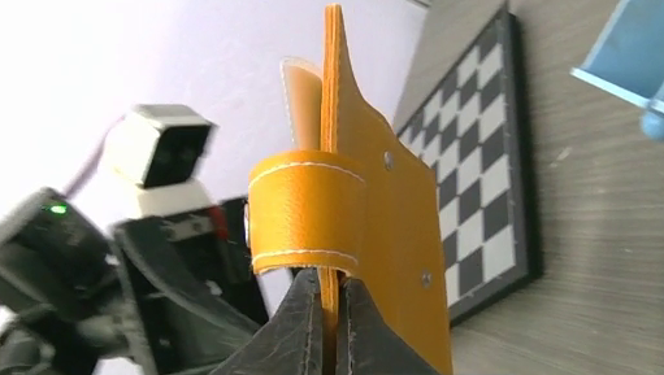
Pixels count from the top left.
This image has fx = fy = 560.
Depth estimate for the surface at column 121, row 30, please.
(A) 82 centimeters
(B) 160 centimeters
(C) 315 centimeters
A
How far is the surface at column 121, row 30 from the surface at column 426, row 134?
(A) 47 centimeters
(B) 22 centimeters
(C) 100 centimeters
A
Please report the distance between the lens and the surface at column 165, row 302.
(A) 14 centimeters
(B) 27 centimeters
B
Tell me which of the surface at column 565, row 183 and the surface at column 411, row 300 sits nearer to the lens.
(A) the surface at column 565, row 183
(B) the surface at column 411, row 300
B
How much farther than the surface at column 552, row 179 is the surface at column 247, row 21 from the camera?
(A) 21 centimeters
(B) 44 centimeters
B
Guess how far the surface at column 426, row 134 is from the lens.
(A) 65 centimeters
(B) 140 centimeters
A
